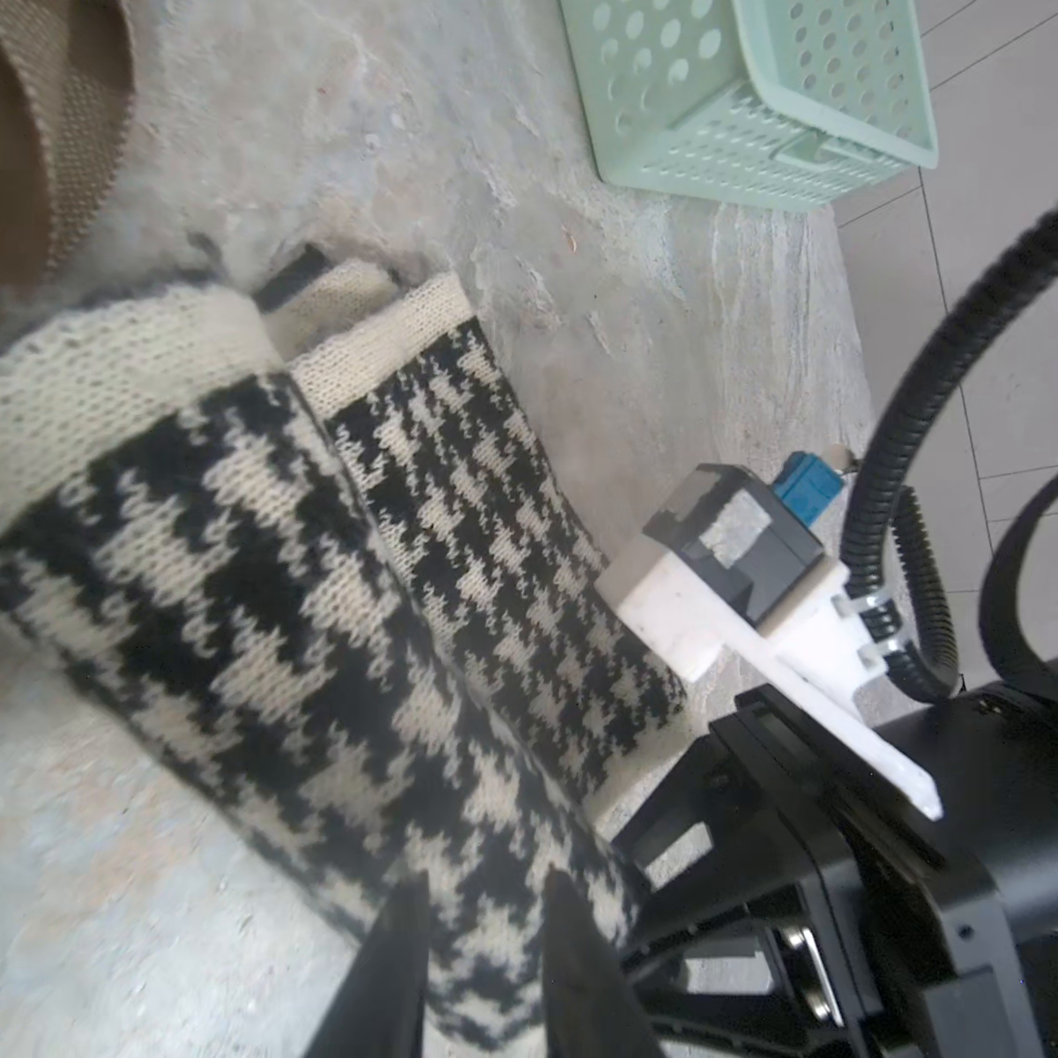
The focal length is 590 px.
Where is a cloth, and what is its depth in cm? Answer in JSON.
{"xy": [122, 482], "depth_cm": 9.2}
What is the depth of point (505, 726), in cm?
15.0
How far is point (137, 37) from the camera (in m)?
0.166
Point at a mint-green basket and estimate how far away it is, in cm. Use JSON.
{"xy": [745, 100], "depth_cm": 24.2}
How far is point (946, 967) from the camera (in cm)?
12.6
